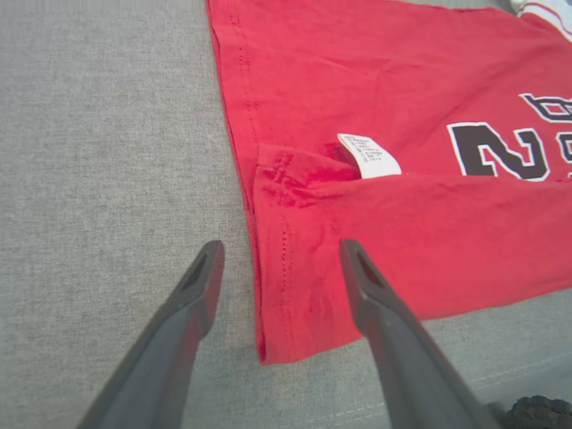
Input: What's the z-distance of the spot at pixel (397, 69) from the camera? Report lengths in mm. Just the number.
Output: 198
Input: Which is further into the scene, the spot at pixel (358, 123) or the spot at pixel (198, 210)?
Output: spot at pixel (358, 123)
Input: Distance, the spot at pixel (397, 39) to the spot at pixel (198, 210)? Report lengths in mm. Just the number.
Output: 187
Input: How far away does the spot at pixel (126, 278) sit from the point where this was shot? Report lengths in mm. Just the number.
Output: 132
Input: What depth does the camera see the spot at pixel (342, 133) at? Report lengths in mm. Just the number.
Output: 160
